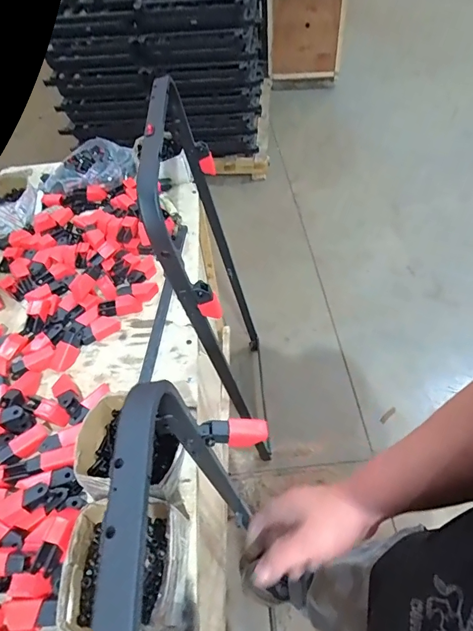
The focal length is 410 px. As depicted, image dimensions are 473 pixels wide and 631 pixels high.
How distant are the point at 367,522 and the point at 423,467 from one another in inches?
2.99

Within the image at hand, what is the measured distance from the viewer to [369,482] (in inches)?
16.00

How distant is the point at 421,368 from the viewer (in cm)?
180.8

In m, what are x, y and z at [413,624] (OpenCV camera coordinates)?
(0.126, 0.220, 0.289)

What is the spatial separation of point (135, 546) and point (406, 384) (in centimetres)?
155.1

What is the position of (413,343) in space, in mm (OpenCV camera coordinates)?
(828, 128, 1893)

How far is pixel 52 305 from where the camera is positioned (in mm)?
882

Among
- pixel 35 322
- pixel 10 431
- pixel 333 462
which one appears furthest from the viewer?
pixel 333 462

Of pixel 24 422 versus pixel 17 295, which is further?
pixel 17 295

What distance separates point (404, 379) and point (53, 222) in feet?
4.664

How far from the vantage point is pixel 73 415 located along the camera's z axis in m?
0.711

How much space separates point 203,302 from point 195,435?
273mm

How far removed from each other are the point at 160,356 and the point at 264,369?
2.848 ft

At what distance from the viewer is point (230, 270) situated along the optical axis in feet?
4.752

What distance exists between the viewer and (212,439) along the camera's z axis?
0.537 meters

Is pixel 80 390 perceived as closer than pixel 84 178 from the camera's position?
Yes

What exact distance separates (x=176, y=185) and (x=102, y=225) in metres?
0.317

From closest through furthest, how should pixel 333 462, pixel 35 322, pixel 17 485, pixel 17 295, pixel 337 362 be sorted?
pixel 17 485 → pixel 35 322 → pixel 17 295 → pixel 333 462 → pixel 337 362

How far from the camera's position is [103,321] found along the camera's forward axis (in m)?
0.855

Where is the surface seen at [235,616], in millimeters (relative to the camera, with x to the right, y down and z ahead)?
(-4, 841, 1133)

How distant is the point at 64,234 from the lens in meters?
1.072

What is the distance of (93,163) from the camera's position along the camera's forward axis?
50.71 inches
